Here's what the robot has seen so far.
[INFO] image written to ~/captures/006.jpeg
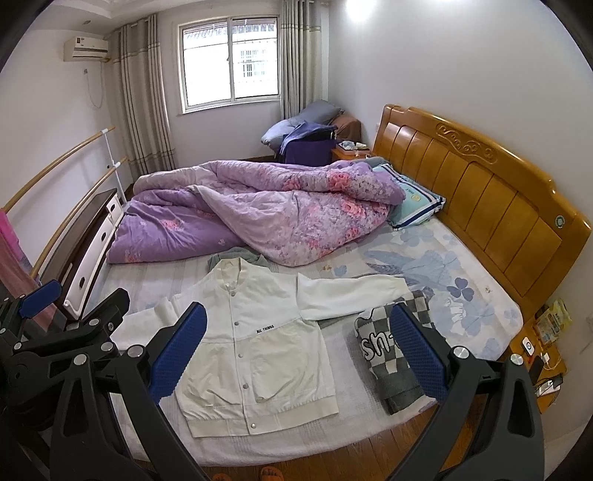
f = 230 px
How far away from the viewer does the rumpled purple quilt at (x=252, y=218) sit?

101.2 cm.

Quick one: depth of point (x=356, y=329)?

66.8 cm.

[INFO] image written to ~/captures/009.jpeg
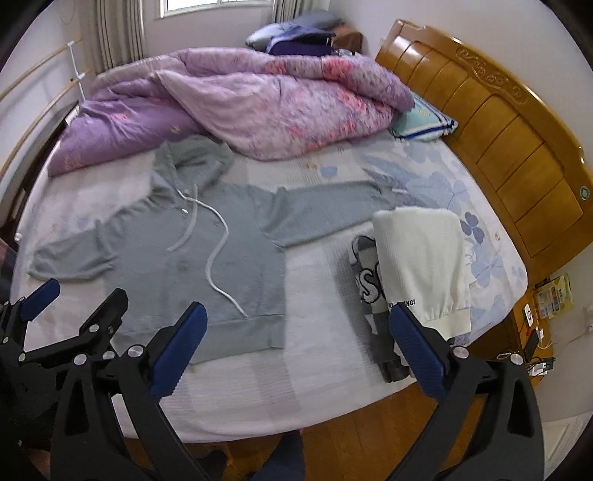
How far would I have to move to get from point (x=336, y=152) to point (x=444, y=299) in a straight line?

58.9 cm.

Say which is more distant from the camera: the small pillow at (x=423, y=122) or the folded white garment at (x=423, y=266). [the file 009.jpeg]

The small pillow.

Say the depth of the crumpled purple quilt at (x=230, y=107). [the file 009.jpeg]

63.9 cm.

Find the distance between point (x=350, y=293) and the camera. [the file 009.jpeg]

49.8 cm.

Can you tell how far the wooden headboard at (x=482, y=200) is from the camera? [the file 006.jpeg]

88.0 cm.

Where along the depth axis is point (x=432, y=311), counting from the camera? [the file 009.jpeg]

39.2 cm.

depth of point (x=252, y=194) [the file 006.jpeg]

116.1 cm.

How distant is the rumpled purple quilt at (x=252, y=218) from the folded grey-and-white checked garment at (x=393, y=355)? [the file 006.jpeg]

78.9 cm.

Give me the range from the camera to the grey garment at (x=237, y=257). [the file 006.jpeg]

95.5 cm.

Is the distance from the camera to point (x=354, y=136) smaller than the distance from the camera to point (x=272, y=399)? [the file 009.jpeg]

No.

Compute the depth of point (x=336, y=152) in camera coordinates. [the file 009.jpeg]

75.4 cm.

